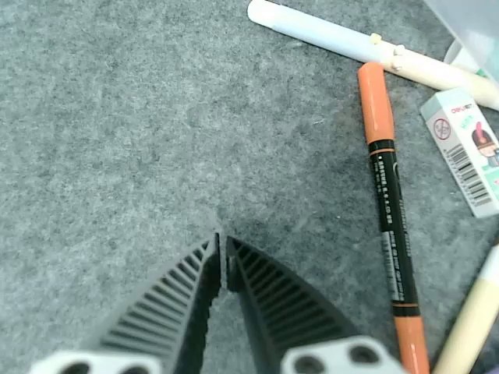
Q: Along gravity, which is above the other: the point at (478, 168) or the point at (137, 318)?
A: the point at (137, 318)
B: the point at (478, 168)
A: A
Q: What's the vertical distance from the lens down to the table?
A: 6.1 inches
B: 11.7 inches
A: A
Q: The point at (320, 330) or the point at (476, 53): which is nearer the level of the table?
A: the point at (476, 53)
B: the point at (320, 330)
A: A
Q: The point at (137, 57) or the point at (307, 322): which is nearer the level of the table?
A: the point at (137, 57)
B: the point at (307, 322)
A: A
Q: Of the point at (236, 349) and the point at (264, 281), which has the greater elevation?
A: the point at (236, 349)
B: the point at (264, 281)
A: B
